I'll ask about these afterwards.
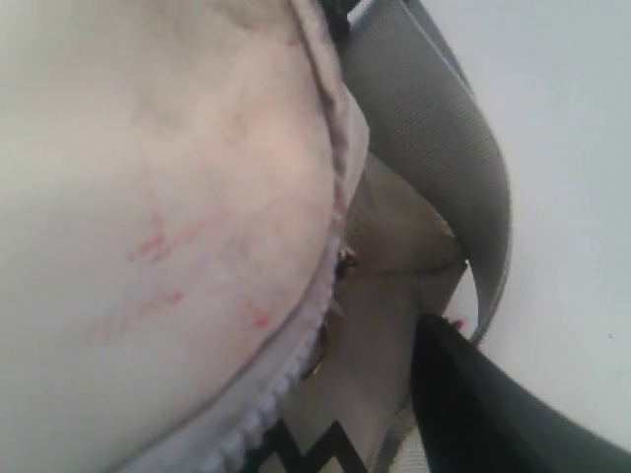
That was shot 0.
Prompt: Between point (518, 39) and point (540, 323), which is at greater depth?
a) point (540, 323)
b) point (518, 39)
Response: b

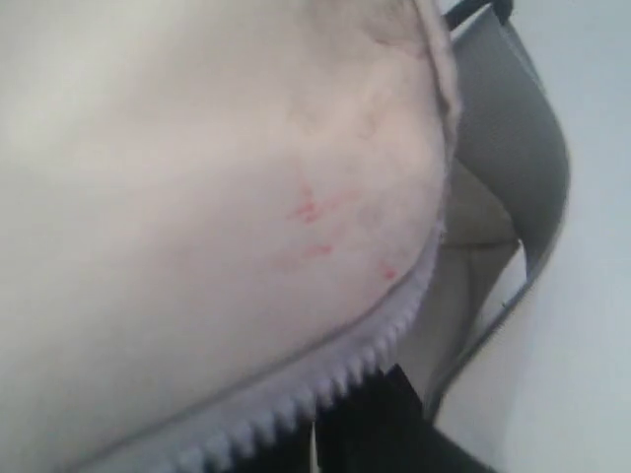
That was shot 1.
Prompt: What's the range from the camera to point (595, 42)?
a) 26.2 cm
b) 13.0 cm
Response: a

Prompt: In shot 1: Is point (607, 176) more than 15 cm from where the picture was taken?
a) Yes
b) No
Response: a

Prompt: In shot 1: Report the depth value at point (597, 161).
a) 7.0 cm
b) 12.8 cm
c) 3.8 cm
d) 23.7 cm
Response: d

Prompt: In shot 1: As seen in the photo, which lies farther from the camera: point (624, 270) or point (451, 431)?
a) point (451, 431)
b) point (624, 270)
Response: b

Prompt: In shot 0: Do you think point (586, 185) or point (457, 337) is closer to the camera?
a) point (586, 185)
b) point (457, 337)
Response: b

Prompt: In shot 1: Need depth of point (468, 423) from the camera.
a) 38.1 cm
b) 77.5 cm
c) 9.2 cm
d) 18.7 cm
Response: d

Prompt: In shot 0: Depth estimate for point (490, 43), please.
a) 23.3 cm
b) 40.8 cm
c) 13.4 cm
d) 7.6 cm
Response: a

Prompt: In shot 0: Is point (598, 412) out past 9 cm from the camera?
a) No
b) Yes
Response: b

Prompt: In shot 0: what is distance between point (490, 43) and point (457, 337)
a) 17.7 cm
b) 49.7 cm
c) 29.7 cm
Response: a

